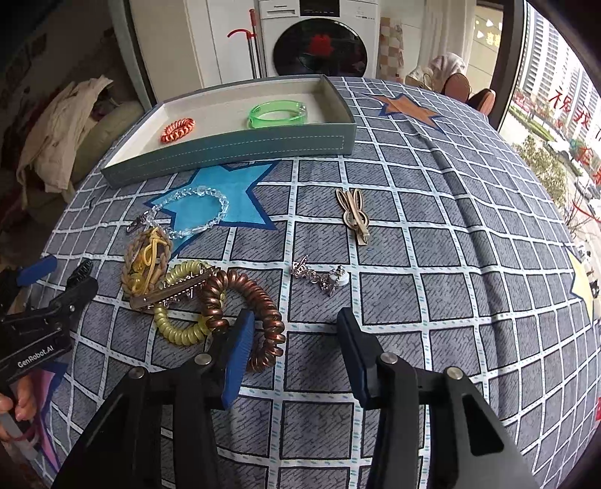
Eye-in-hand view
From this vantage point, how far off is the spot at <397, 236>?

about 156mm

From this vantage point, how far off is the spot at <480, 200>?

about 174mm

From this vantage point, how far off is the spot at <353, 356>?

about 83mm

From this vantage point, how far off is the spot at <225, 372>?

about 71mm

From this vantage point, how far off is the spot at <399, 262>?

about 145mm

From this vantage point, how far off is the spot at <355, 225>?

about 162mm

